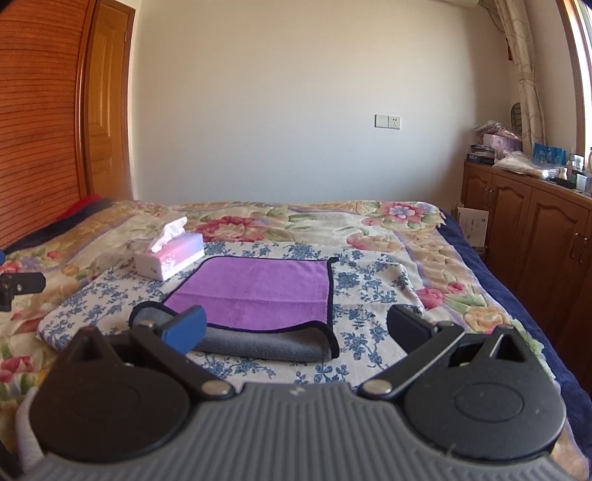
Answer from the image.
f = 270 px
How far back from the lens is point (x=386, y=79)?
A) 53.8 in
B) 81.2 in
A) 53.8 in
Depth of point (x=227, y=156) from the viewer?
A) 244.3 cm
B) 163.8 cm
B) 163.8 cm
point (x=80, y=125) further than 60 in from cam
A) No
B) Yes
A) No
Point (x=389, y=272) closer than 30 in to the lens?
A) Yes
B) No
A) Yes
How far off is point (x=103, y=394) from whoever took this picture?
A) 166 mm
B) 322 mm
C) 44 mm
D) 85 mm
C) 44 mm
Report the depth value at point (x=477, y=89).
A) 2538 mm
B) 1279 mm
B) 1279 mm
